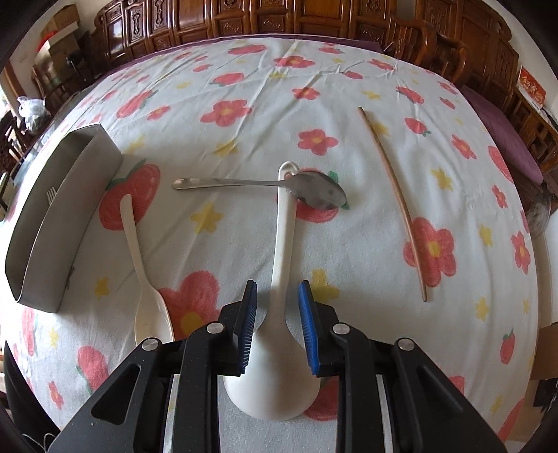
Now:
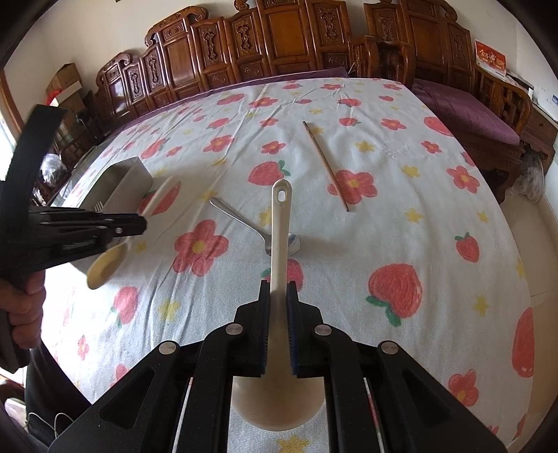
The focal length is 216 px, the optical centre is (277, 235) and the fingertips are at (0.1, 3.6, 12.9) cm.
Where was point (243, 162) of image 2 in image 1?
[267, 159]
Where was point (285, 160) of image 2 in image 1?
[338, 174]
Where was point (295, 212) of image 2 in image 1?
[357, 289]
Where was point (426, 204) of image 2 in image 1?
[493, 290]
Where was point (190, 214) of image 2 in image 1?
[175, 249]
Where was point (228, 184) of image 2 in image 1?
[242, 202]
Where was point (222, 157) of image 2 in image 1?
[231, 139]
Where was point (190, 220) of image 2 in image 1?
[174, 263]
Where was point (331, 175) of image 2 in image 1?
[408, 225]
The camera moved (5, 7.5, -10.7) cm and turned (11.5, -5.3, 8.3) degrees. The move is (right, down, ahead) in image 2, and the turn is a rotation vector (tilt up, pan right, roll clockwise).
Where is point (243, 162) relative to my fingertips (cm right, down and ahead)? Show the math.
Same point in image 1: (267, 159)
Lens distortion: small
With the camera's turn undone = (267, 159) rotated by (-11.5, 5.3, -8.3) degrees = (280, 206)
Disparity in y = 206 - 162 = 44 px
Pixels from centre = 206 - 235 = -29 px
Depth = (focal length * move down - pixels from centre * move ahead) / disparity = (216 * 7.5 - (-29) * (-10.7)) / 44 = (1620 - 310.3) / 44 = 1309.7 / 44 = 29.8 cm
Right of the camera ~ -5.0 cm
Down from the camera ~ -10.5 cm
From the fingertips = (right, down, depth) - fingertips = (-5.0, -10.5, 29.8) - (0.1, 3.6, 12.9) = (-5.1, -14.1, 16.9) cm
Between the fingers? no
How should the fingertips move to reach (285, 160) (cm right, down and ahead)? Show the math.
Same point in image 1: (338, 174)
Lens distortion: small
With the camera's turn undone = (338, 174) rotated by (-11.5, 5.3, -8.3) degrees = (351, 208)
Disparity in x = 351 - 285 = 66 px
Pixels from centre = 351 - 277 = 74 px
Depth = (focal length * move right - pixels from centre * move ahead) / disparity = (216 * 5 - 74 * (-10.7)) / 66 = (1080 - (-791.8)) / 66 = 1871.8 / 66 = 28.4 cm
Right of the camera ~ 1.0 cm
Down from the camera ~ -10.2 cm
From the fingertips = (right, down, depth) - fingertips = (1.0, -10.2, 28.4) - (0.1, 3.6, 12.9) = (0.9, -13.8, 15.5) cm
Between the fingers? no
